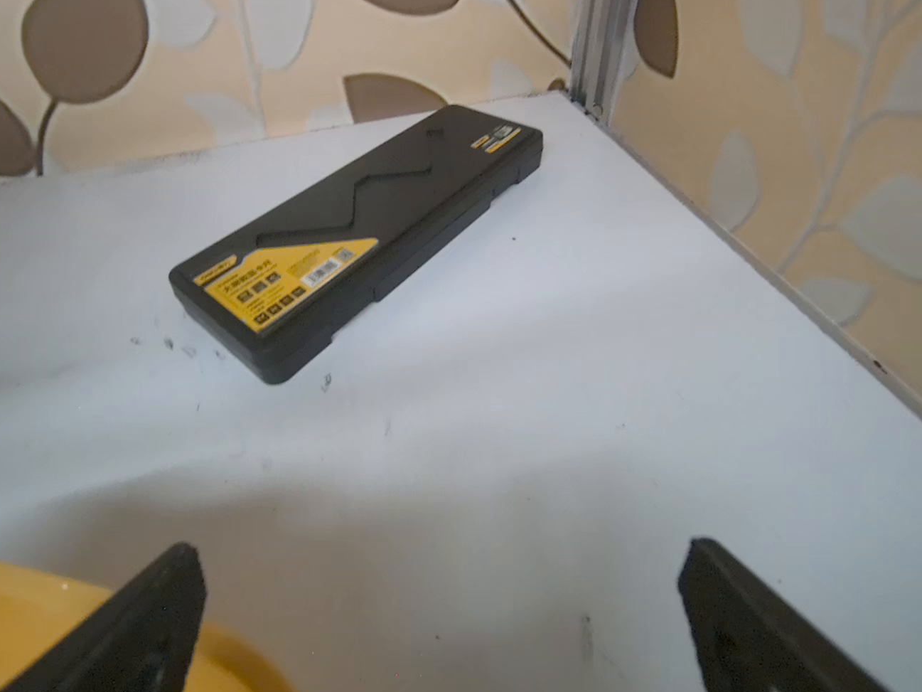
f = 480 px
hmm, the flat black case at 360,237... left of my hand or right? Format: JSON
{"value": "left"}
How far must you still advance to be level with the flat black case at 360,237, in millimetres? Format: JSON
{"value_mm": 185}
